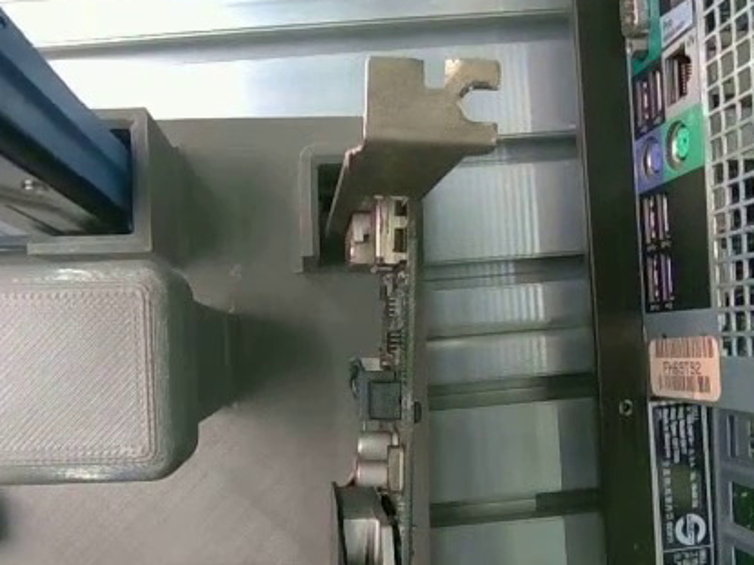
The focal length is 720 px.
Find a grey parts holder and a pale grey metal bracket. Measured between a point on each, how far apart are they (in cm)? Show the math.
Grey parts holder: at (79, 353), depth: about 9.3 cm
Pale grey metal bracket: at (418, 129), depth: about 11.0 cm
Gap in the image plane: about 5.8 cm
Depth gap = 11.0 - 9.3 = 1.7 cm
Total distance = sqrt(gap in the image plane^2 + depth gap^2) = sqrt(5.8^2 + 1.7^2) = 6.0 cm
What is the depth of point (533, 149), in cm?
23.8
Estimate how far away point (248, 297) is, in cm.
23.5
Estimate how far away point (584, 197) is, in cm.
23.8
